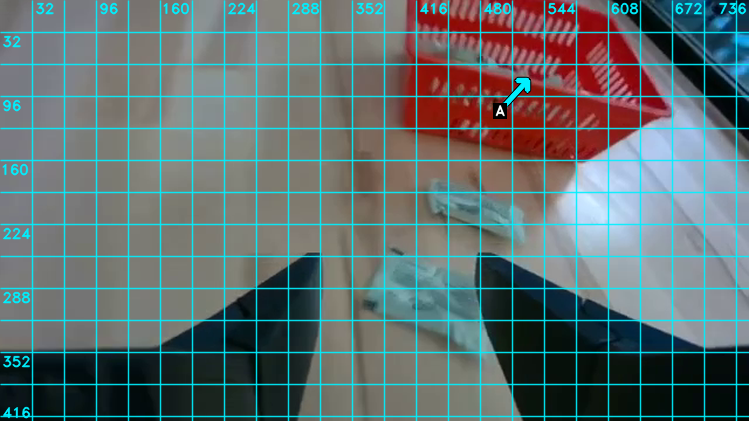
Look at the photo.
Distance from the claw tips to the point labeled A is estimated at 5.4 inches.
